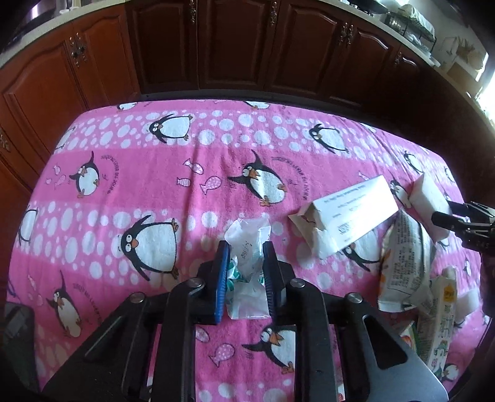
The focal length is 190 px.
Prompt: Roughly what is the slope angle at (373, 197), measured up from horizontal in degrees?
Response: 5

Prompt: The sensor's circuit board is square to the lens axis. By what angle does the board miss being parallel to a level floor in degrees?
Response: 29

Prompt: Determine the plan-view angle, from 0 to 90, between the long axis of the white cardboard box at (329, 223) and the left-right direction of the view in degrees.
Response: 21

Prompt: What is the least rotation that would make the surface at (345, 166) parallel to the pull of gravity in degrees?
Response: 90

